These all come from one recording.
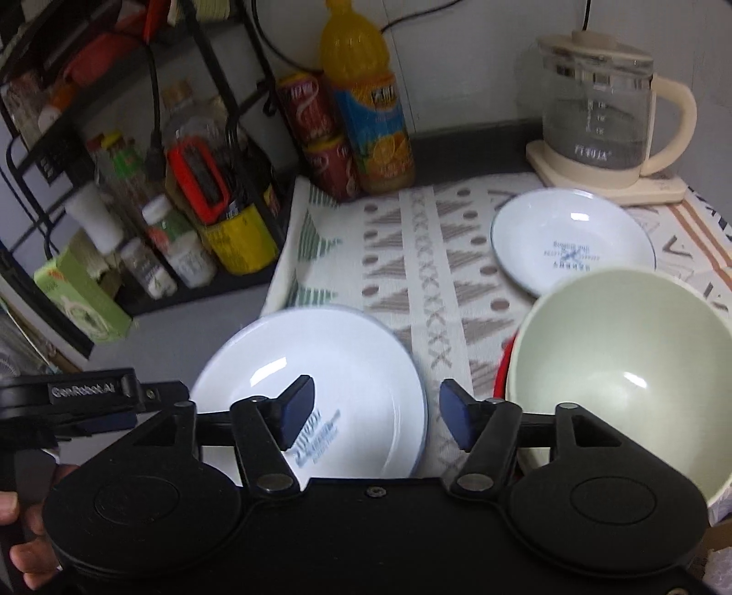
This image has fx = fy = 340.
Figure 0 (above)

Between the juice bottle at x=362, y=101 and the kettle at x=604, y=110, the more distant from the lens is the juice bottle.
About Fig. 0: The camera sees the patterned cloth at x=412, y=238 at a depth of 39.4 cm.
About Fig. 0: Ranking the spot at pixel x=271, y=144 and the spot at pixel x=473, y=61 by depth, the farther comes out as the spot at pixel x=271, y=144.
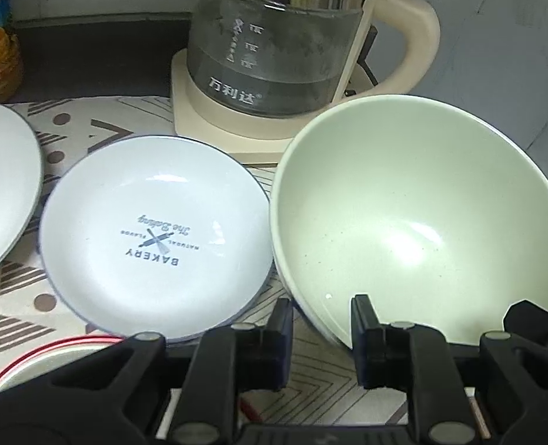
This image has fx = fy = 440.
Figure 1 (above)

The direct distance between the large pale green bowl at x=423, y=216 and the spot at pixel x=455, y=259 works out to 3.0 cm.
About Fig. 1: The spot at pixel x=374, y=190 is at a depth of 23.0 cm.
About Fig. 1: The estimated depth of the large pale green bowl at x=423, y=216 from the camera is 23.4 cm.
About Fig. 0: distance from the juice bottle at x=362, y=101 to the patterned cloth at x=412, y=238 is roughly 18.0 cm
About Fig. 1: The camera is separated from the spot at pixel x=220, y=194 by 35.7 cm.
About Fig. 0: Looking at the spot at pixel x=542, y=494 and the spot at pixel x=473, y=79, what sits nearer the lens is the spot at pixel x=542, y=494.
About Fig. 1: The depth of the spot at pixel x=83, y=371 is 8.3 cm.
